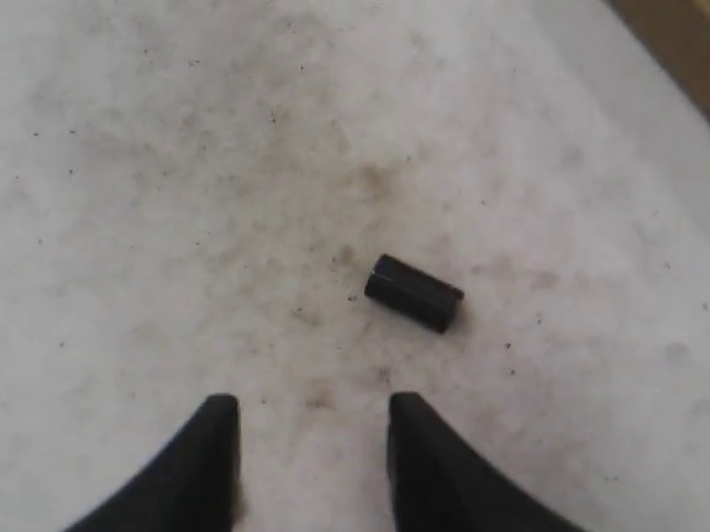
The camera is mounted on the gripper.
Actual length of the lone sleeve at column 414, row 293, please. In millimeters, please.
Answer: 34 mm.
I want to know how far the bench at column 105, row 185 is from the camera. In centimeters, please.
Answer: 24 cm.
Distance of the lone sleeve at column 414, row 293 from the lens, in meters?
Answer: 0.21 m.
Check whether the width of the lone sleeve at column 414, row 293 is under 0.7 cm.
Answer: Nope.
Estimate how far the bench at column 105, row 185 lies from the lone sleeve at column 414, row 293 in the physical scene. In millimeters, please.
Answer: 131 mm.
